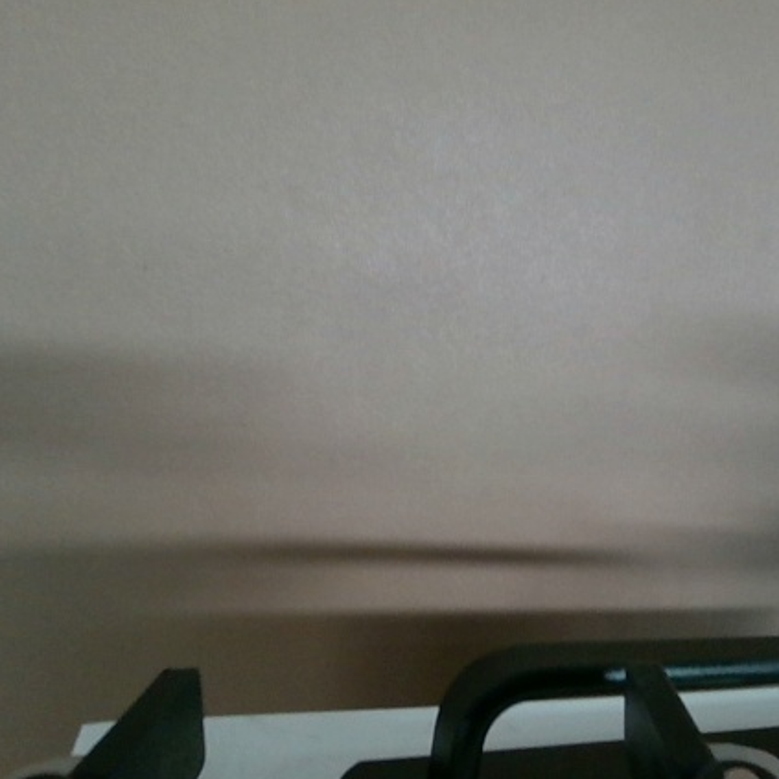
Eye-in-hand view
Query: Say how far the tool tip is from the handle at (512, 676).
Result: 3.0 cm.
